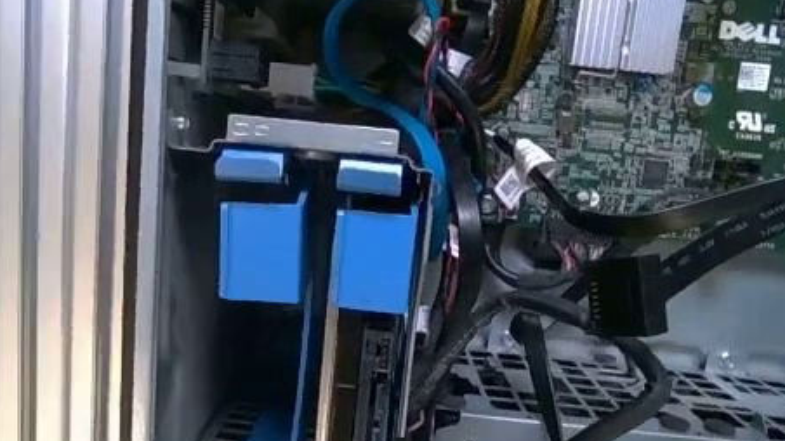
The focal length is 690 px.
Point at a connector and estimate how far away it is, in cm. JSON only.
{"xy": [624, 283], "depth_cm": 11.8}
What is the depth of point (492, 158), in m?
0.243
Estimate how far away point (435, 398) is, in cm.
24.2
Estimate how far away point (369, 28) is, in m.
0.250
